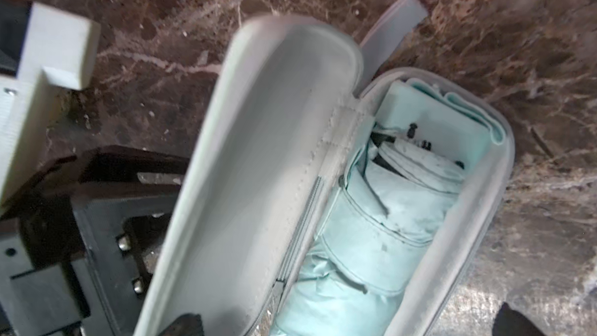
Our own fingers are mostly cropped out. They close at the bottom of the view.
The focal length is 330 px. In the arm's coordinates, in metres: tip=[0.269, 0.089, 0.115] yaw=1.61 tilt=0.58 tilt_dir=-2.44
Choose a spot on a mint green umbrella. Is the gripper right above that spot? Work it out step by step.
Mint green umbrella: pixel (361, 245)
Going straight down, the gripper lands at: (395, 257)
Offset right in the picture ≈ -0.014 m
Offset up in the picture ≈ 0.006 m
Picture right, in the arm's axes = (cos(yaw), sin(yaw)) = (cos(1.61), sin(1.61)) = (-0.039, 0.999)
Picture up, in the arm's axes = (-sin(yaw), cos(yaw)) = (-0.999, -0.039)
Move = offset right × picture right + offset up × picture up = -0.014 × (-0.039, 0.999) + 0.006 × (-0.999, -0.039) = (-0.005, -0.014) m
Goal = tip + move = (0.269, 0.089) + (-0.005, -0.014) = (0.264, 0.075) m
Distance to move = √((-0.005)² + (-0.014)²) = 0.015 m
Lined up (within 0.02 m)? 0.015 < 0.02, so yes
